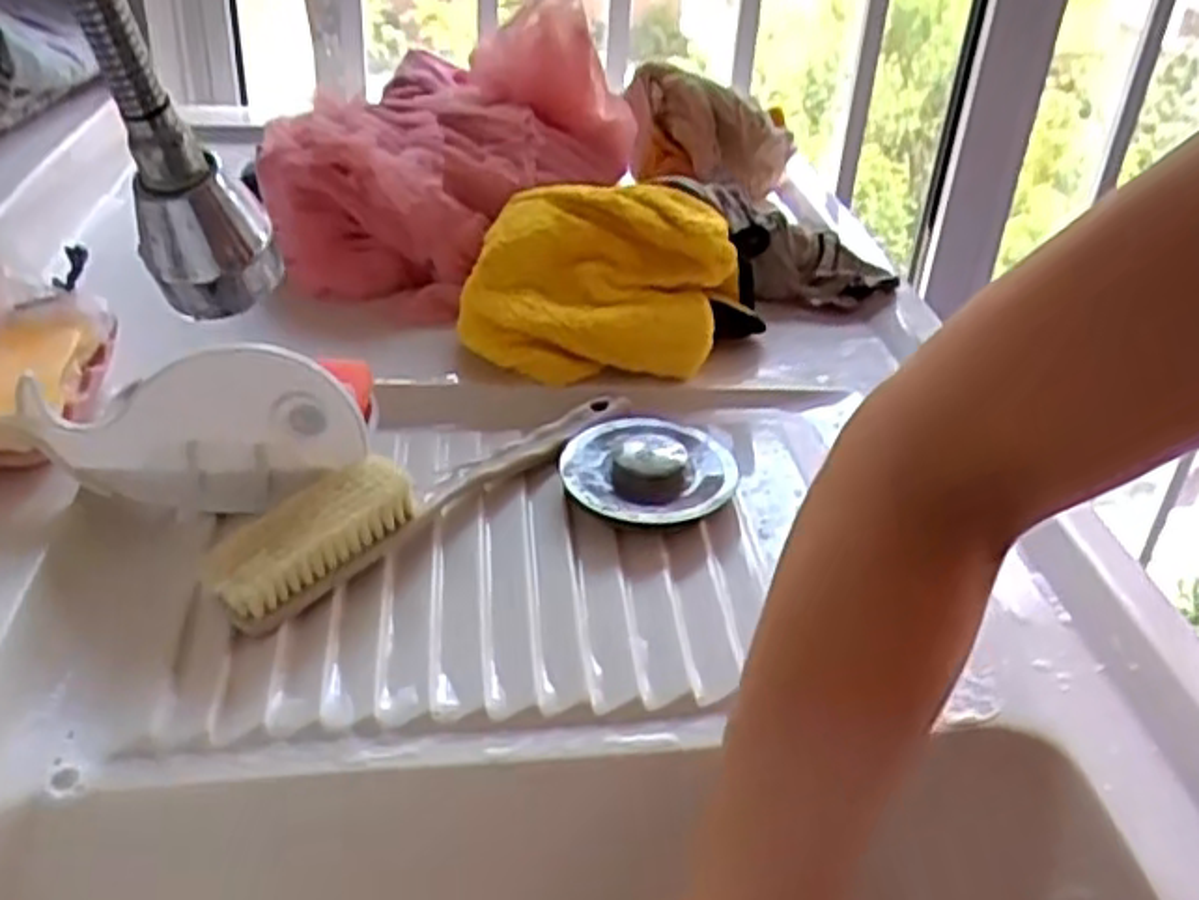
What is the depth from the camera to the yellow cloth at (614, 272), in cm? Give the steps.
Opposite edges: (460, 292), (739, 290)
True size parallel to the image plane ≈ 15.3 cm
Apparent size = √((739 − 460)² + (292 − 290)²) = 279 px
Focal length ≈ 1080 px
Depth = focal length × true size ÷ apparent size = 1080 × 15.3 ÷ 279 = 59.2 cm
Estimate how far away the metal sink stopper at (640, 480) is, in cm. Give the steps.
Opposite edges: (557, 464), (739, 478)
True size parallel to the image plane ≈ 8.8 cm
Apparent size = √((739 − 557)² + (478 − 464)²) = 183 px
Depth = focal length × true size ÷ apparent size = 1080 × 8.8 ÷ 183 = 51.9 cm
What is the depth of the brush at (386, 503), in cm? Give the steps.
Opposite edges: (241, 632), (625, 398)
True size parallel to the image plane ≈ 20.7 cm
Apparent size = √((625 − 241)² + (632 − 398)²) = 450 px
Depth = focal length × true size ÷ apparent size = 1080 × 20.7 ÷ 450 = 49.7 cm
